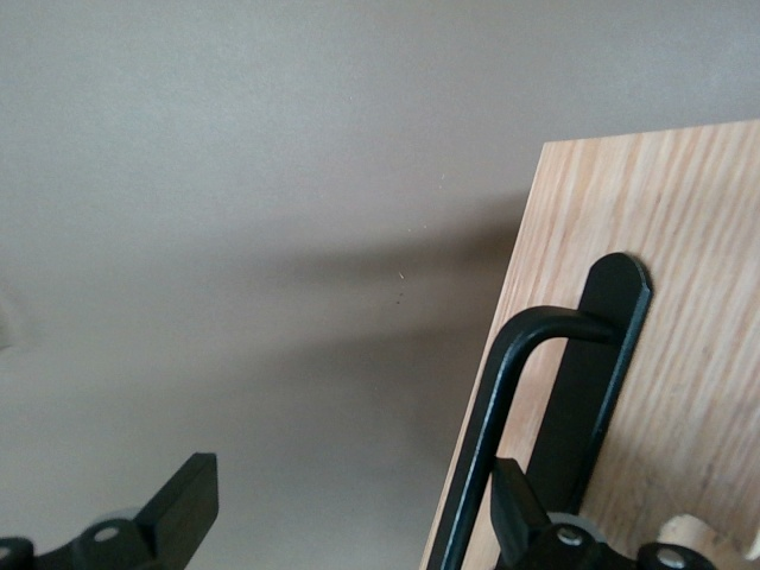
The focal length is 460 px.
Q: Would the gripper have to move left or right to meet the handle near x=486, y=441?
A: Right.
